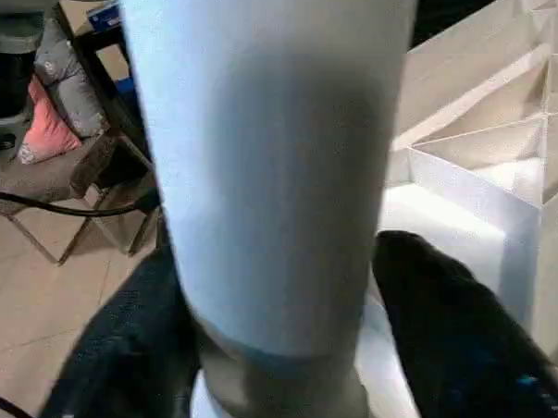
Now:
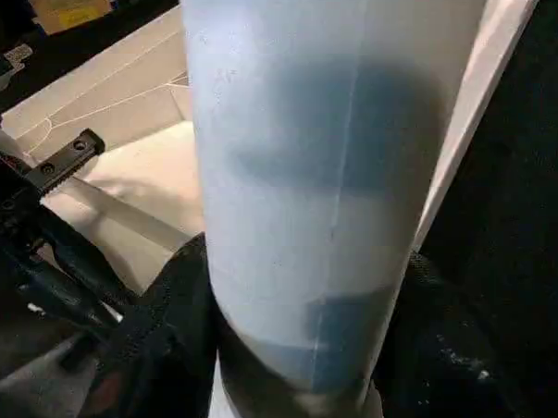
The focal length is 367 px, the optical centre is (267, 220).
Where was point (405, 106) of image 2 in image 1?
on the gripper
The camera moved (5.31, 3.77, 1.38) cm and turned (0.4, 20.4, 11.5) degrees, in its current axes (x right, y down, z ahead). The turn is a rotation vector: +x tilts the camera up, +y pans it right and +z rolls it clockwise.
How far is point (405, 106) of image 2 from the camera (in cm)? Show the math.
Match in image 1: it moves with the camera, so can't triangulate
Depth by eye ≈ 4.7 cm
